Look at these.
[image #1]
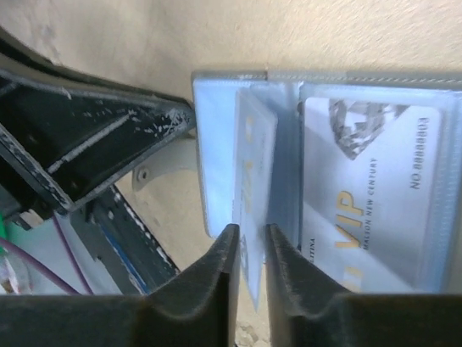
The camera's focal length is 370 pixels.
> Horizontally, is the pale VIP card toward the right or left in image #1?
Right
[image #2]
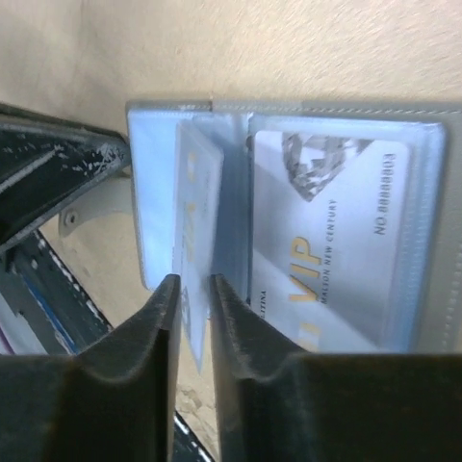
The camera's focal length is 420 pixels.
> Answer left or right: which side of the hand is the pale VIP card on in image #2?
Right
